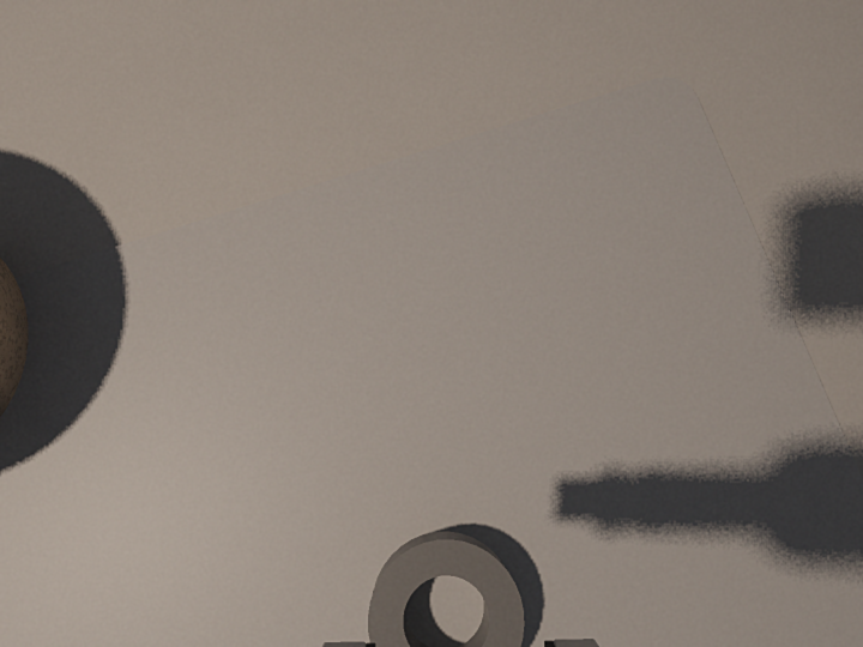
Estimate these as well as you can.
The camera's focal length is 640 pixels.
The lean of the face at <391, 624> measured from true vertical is 90 degrees.
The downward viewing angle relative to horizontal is 81 degrees.
